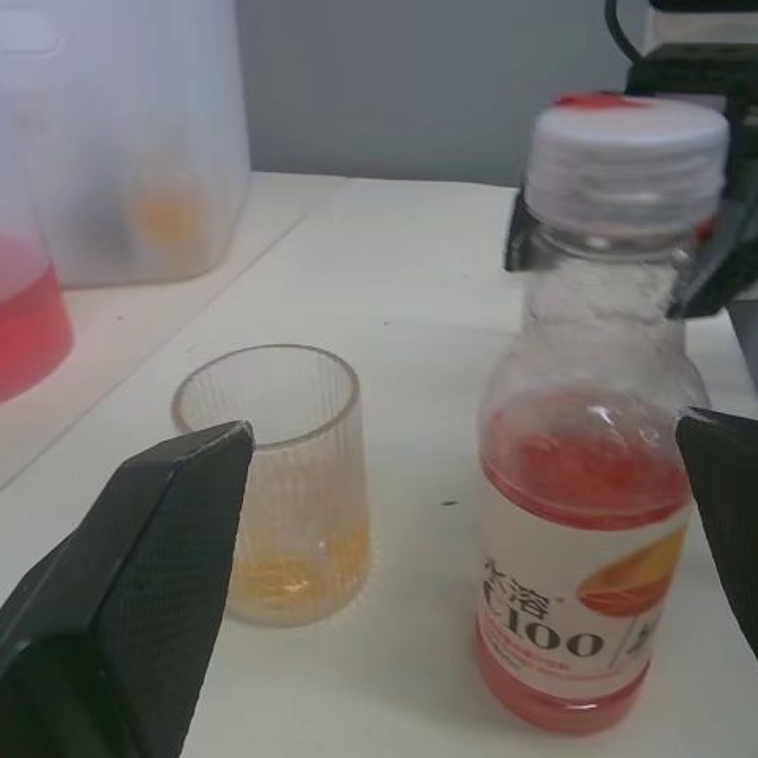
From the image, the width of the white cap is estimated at 4 cm.
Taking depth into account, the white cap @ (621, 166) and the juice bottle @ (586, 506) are 8 cm apart.
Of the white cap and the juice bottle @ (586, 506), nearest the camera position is the white cap.
